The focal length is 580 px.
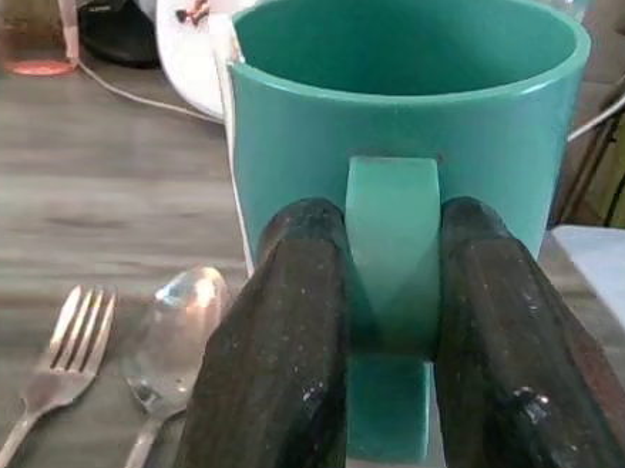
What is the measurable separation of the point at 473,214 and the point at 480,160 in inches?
0.71

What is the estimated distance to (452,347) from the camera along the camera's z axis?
0.074 metres

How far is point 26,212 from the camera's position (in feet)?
1.076

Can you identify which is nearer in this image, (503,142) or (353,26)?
(503,142)

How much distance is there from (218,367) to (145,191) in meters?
0.321

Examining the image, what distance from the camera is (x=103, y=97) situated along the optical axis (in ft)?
1.660

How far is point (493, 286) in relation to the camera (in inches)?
2.71

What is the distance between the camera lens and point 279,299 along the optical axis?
6.7 centimetres

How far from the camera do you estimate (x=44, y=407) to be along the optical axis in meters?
0.215

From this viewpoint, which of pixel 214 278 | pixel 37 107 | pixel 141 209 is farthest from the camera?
pixel 37 107

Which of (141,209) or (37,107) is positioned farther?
(37,107)

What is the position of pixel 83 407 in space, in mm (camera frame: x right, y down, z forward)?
(-83, 63, 217)

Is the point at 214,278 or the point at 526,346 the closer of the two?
the point at 526,346

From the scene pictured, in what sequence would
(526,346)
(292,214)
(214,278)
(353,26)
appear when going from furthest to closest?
(214,278)
(353,26)
(292,214)
(526,346)

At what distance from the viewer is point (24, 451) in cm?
20.0

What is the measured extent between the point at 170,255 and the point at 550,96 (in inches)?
9.47

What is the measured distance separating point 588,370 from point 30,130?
1.472 ft

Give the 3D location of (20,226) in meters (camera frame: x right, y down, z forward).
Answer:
(-0.157, -0.004, 0.314)

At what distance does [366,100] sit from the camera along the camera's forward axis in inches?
3.62

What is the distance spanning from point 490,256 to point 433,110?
1.15 inches

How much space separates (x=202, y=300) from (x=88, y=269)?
7.4cm

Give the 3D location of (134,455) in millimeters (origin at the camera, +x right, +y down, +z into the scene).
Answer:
(-60, 75, 203)

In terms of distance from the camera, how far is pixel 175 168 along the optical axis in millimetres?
401
